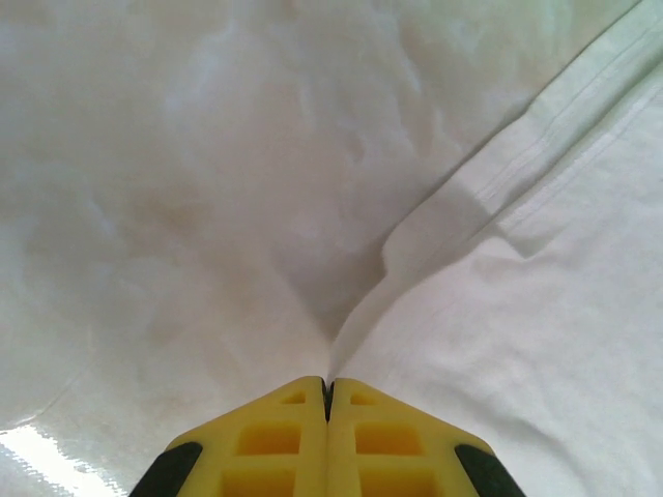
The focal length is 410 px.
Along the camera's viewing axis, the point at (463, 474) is 6 cm out.
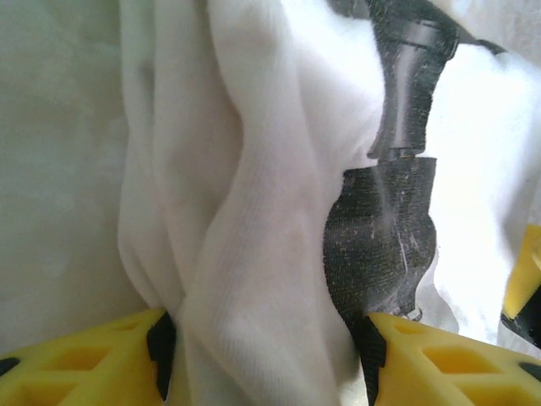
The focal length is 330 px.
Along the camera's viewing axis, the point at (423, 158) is 11 cm out.
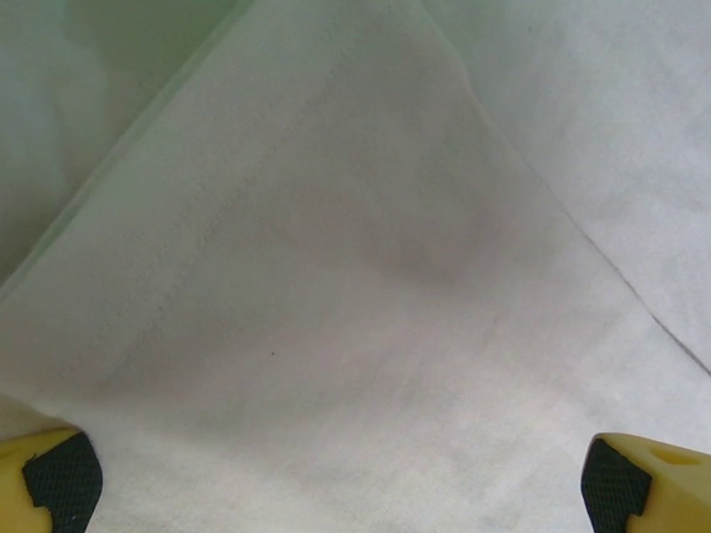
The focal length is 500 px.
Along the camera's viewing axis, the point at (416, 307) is 12 cm out.
